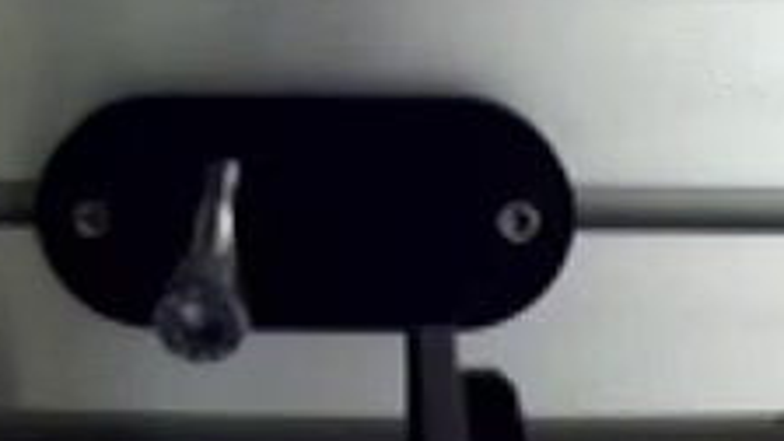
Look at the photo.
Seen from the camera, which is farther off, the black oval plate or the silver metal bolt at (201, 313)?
the black oval plate
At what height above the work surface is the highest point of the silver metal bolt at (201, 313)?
0.06 m
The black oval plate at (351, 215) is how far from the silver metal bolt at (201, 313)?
0.05 m
